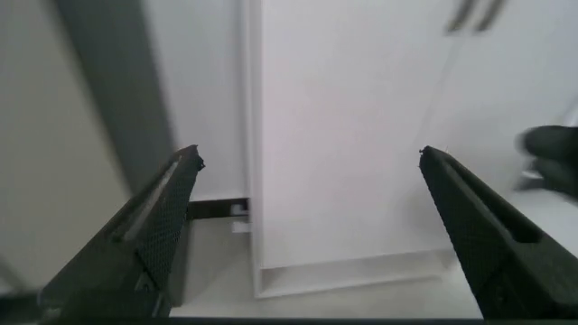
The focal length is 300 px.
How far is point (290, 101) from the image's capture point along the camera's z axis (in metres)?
0.365

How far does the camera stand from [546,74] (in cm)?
36.7

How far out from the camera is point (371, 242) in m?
0.605

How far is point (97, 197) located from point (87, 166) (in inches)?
2.29

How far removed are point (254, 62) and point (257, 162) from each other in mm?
149

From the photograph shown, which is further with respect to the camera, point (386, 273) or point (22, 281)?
point (386, 273)

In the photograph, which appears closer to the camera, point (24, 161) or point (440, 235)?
point (24, 161)

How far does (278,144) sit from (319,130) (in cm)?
6.0

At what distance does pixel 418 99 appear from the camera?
374mm

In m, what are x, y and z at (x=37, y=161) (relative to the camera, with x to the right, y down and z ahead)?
(-0.309, -0.010, 0.361)

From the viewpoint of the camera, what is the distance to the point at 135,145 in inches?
16.96

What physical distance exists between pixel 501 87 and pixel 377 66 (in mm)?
176

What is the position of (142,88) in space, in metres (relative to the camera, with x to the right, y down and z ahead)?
(-0.231, -0.127, 0.466)

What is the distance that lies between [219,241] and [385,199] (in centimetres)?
46.6

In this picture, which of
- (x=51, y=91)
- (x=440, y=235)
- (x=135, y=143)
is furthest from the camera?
(x=440, y=235)

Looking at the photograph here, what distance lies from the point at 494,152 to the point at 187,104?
1.888ft

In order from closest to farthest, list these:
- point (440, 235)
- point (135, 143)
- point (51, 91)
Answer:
point (51, 91), point (135, 143), point (440, 235)

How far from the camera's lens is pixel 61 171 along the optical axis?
0.378m

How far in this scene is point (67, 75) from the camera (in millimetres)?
301

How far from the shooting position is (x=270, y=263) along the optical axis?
0.599 metres

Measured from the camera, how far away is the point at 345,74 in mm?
341

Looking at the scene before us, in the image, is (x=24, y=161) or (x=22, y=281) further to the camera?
(x=22, y=281)

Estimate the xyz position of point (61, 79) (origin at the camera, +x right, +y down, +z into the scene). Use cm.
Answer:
(-23.4, -9.3, 30.3)
